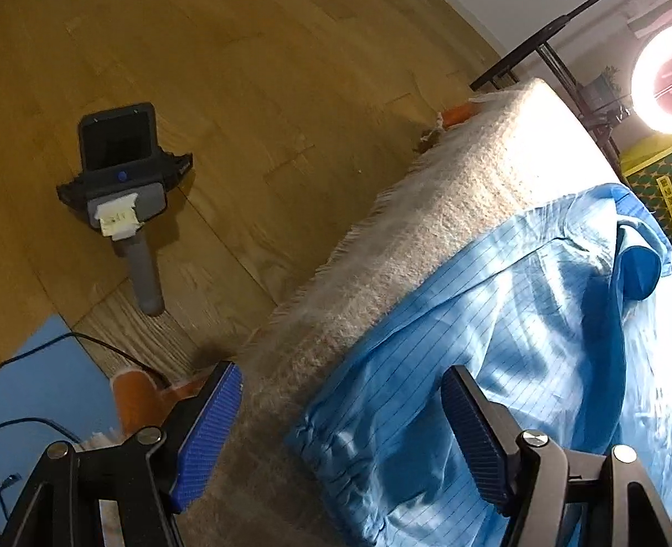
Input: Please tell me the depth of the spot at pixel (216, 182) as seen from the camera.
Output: 587 mm
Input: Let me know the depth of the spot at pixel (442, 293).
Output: 142 mm
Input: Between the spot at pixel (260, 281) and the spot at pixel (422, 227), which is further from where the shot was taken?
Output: the spot at pixel (260, 281)
